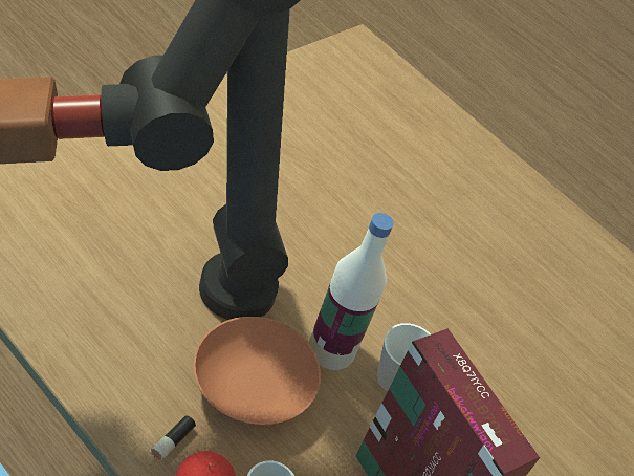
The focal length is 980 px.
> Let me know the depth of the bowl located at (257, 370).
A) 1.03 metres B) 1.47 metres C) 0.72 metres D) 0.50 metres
B) 1.47 metres
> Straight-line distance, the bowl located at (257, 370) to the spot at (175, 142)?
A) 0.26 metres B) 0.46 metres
B) 0.46 metres
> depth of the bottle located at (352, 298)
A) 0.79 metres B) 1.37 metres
B) 1.37 metres
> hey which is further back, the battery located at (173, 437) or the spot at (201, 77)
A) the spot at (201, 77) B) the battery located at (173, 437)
B) the battery located at (173, 437)
